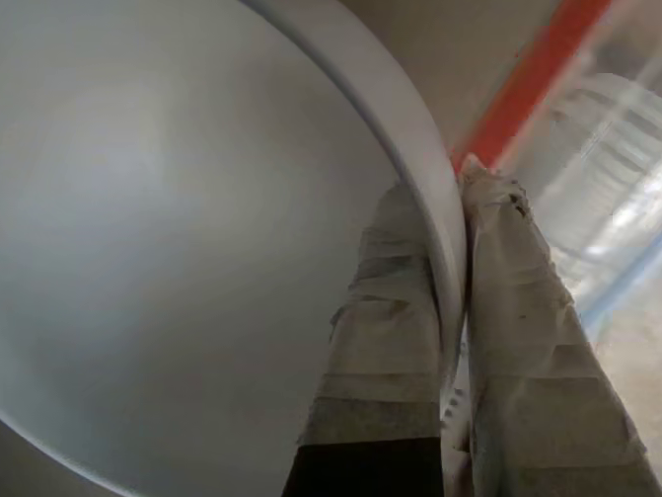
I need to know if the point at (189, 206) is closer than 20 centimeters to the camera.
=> yep
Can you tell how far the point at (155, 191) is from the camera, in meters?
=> It's 0.169 meters away.
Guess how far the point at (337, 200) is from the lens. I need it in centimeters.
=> 15.7 centimeters or so.
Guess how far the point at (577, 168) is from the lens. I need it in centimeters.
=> Around 33.5 centimeters.
